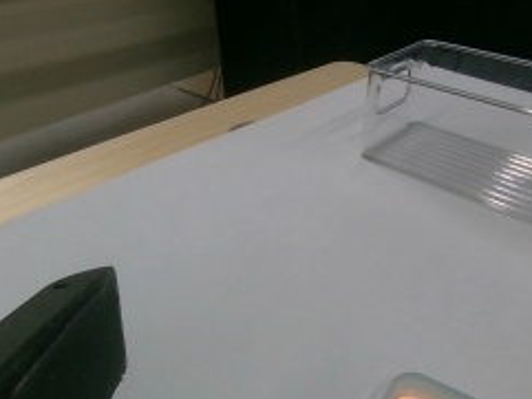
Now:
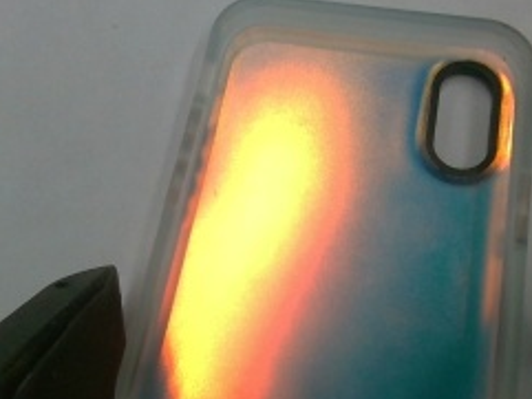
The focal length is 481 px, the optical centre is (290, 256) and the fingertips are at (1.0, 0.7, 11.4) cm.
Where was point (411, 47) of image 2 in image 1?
out of view
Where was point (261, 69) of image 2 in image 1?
out of view
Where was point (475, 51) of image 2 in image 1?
out of view
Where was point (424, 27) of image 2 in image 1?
out of view
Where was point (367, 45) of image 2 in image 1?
out of view
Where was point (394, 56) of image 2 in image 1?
out of view
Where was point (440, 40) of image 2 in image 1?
out of view
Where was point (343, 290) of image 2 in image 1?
out of view
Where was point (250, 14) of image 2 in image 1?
[412, 381]
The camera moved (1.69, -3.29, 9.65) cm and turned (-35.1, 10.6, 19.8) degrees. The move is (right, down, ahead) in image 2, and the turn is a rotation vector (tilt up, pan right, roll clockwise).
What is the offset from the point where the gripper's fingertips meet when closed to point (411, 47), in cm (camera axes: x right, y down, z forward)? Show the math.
Match in image 1: out of view, so can't triangulate
Estimated depth ≈ 12.0 cm
Right of the camera = (x − centre x) × depth / focal length = (411 − 290) × 12.0 / 481 = 3.0 cm
Down from the camera = (y − centre y) × depth / focal length = (47 − 256) × 12.0 / 481 = -5.2 cm
From the fingertips = (right, down, depth) − fingertips = (3.0, -5.2, 12.0) − (1.0, 0.7, 11.4) = (2.0, -5.9, 0.6) cm
Between the fingers? no
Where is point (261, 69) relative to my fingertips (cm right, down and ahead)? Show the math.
Match in image 1: out of view, so can't triangulate
Estimated depth ≈ 11.9 cm
Right of the camera = (x − centre x) × depth / focal length = (261 − 290) × 11.9 / 481 = -0.7 cm
Down from the camera = (y − centre y) × depth / focal length = (69 − 256) × 11.9 / 481 = -4.6 cm
From the fingertips = (right, down, depth) − fingertips = (-0.7, -4.6, 11.9) − (1.0, 0.7, 11.4) = (-1.7, -5.3, 0.5) cm
Between the fingers? no
